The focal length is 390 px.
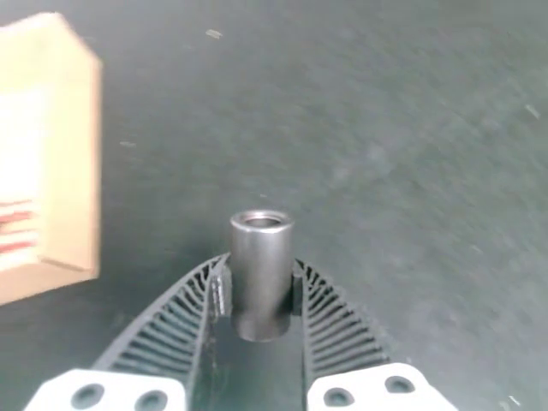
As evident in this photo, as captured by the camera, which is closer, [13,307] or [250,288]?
[250,288]

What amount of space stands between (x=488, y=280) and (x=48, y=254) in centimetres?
18.8

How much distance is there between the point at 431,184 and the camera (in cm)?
17.6

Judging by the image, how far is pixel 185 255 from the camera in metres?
0.196

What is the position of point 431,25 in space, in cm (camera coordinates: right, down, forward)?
(8.4, -9.0, 20.1)

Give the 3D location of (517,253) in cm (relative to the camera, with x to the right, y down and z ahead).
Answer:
(10.1, 2.2, 15.8)

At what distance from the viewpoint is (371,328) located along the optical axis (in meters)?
0.095

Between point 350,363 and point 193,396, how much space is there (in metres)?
0.034

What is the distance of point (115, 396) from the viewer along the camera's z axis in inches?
2.81

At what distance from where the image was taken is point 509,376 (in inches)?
5.74

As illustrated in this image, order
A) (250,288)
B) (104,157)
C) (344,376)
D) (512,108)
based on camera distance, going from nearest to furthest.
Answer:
(344,376), (250,288), (512,108), (104,157)

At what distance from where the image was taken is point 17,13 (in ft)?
0.963

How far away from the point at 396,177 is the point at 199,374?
13.0 centimetres

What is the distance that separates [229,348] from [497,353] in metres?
0.110

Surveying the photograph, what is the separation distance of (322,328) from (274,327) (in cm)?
3.0

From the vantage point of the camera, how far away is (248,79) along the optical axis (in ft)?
0.720

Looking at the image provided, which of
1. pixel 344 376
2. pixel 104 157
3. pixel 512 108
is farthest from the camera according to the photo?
pixel 104 157

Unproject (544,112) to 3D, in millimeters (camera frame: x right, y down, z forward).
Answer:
(123, -39, 174)

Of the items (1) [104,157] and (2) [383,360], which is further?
(1) [104,157]

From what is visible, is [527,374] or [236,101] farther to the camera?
[236,101]

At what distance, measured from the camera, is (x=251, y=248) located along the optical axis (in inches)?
4.55

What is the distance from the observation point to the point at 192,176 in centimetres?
20.9

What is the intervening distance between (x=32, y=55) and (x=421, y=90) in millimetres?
220
